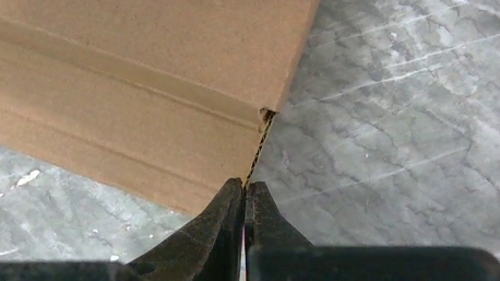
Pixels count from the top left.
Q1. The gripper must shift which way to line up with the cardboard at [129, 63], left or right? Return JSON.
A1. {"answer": "left"}

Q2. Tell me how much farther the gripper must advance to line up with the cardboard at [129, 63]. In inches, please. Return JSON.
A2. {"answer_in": 0.4}

